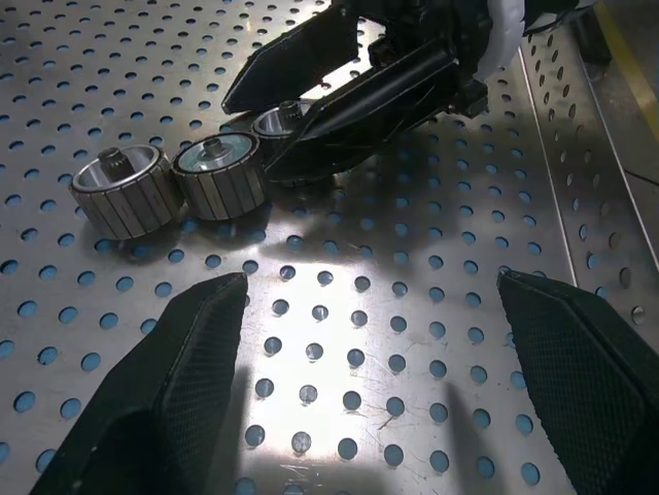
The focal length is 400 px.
Any idea how wide the metal roller seen at column 127, row 193 is? Tell me briefly.
=> I'd estimate 3.5 centimetres.
